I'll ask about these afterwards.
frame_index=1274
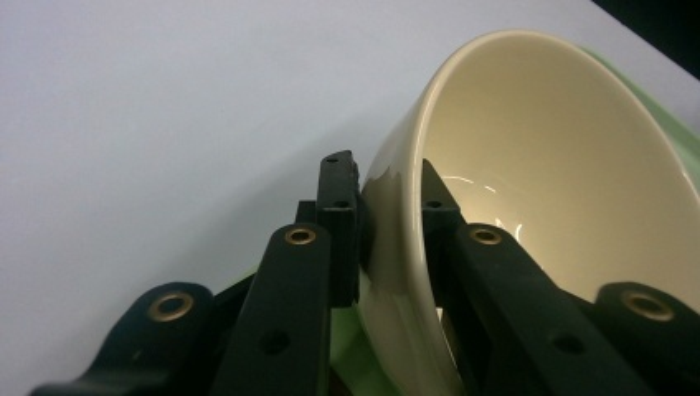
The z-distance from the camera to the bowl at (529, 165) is 0.17 m.
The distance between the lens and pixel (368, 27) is 0.24 m.
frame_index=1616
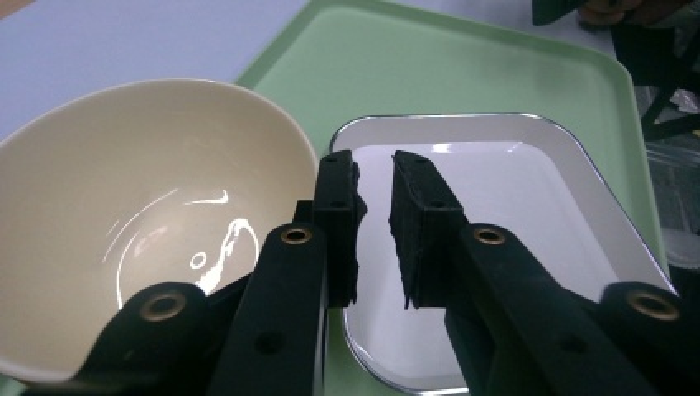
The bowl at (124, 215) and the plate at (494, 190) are 0.20 m apart.
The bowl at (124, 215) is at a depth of 0.18 m.
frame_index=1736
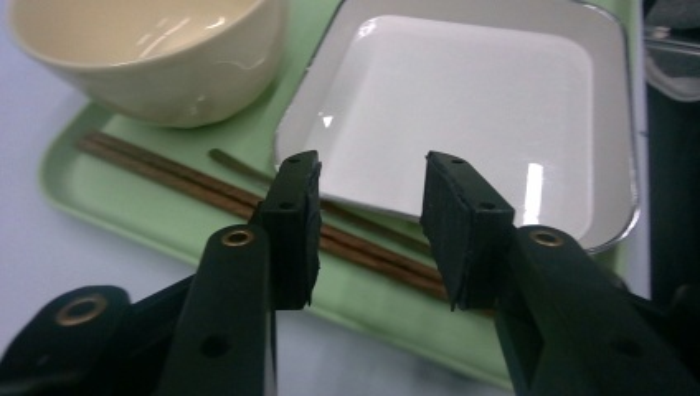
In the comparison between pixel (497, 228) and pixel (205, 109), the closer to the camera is pixel (497, 228).
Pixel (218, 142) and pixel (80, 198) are 0.07 m apart.
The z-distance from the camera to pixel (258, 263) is 0.07 m.
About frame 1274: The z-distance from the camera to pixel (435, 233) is 0.08 m.
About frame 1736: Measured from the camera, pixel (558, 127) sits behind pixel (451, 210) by 0.09 m.
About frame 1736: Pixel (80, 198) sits 0.18 m from the camera.
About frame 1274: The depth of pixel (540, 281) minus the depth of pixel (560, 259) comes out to -0.11 m.
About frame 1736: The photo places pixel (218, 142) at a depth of 0.19 m.
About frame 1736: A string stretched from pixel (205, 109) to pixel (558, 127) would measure 0.17 m.
